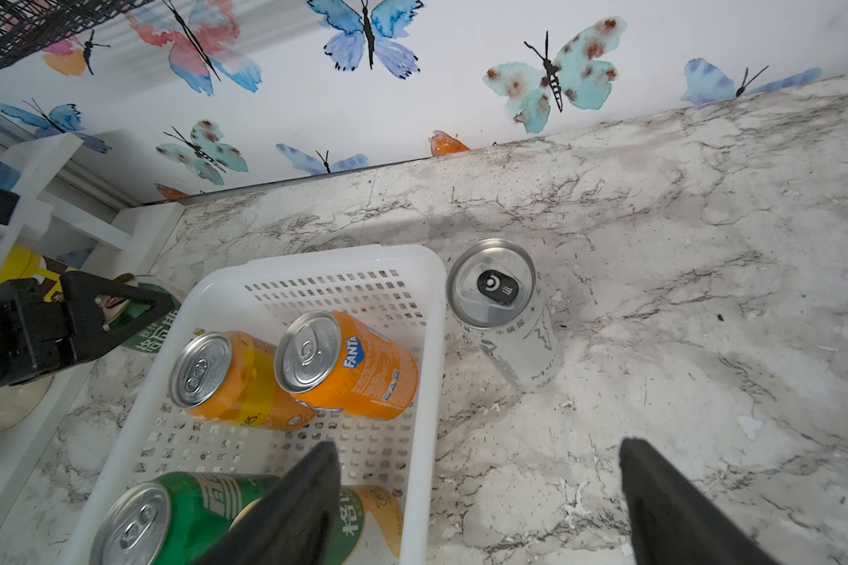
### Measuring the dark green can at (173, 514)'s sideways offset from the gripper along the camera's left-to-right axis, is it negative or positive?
Negative.

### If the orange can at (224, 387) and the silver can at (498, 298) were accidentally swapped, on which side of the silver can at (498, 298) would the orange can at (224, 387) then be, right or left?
Right.

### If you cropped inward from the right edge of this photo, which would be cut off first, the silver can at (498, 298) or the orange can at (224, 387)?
The silver can.

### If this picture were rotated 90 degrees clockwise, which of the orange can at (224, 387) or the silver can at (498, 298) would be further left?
The orange can.

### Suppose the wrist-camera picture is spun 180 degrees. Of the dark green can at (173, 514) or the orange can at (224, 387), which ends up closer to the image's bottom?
The orange can.

